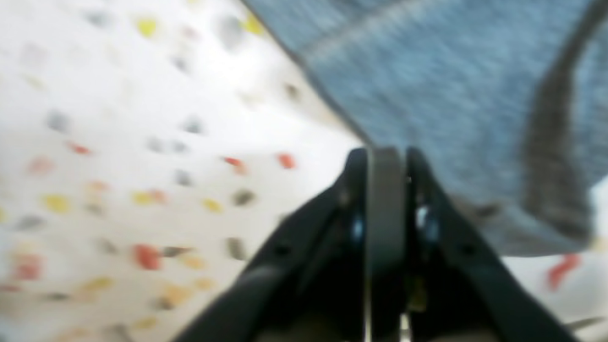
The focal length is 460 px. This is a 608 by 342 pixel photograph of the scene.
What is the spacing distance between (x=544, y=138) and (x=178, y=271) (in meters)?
0.175

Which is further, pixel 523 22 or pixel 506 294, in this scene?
pixel 523 22

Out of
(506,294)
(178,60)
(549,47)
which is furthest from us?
(178,60)

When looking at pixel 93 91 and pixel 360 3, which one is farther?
pixel 93 91

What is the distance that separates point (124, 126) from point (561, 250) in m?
0.193

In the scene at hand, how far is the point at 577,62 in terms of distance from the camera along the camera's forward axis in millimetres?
152

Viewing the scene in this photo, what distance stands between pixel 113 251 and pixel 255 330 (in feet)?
0.628

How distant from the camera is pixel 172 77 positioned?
0.678 ft

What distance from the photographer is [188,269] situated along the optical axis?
0.750ft

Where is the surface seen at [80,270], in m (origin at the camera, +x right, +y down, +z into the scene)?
(-0.110, 0.051, 0.249)

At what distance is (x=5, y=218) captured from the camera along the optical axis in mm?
255

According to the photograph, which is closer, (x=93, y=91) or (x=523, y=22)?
(x=523, y=22)

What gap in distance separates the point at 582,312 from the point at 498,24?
11.7 centimetres

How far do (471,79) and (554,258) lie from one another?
78mm

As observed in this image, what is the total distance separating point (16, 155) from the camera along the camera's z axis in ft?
0.799

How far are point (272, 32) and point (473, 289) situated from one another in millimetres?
142

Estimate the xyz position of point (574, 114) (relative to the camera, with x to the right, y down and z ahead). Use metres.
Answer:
(0.098, -0.021, 0.156)

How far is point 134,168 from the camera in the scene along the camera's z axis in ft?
0.737

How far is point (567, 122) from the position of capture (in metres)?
0.157

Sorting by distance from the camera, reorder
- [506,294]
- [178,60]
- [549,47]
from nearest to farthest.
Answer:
[506,294], [549,47], [178,60]

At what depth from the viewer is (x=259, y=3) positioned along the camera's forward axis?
18.6 cm

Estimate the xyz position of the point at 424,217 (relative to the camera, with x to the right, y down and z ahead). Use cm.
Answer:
(2.6, 1.0, 9.4)

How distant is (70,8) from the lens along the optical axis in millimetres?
215
